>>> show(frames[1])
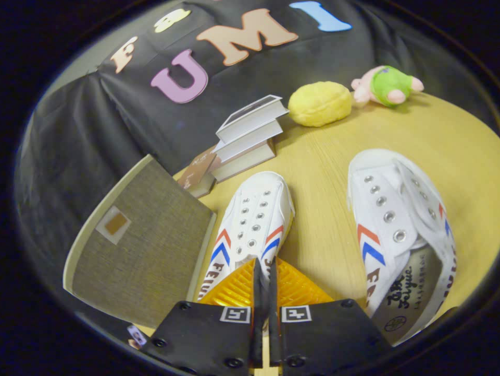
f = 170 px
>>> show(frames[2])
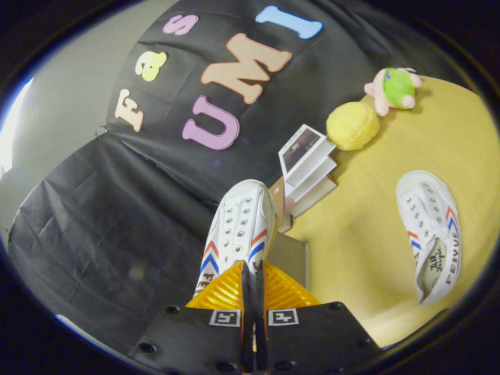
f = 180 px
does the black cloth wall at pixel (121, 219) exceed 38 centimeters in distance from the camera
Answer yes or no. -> Yes
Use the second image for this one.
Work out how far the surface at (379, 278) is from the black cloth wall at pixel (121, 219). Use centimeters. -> 118.6
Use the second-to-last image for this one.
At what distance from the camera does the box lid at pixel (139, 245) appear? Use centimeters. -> 17.4
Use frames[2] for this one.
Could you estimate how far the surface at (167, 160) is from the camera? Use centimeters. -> 111.2
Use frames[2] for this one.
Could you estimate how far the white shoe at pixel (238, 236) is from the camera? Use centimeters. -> 16.0
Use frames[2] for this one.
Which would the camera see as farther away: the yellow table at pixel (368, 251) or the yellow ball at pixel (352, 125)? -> yellow ball
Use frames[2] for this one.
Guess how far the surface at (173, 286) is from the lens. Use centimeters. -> 77.6
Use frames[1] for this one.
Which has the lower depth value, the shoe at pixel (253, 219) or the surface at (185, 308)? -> surface at (185, 308)
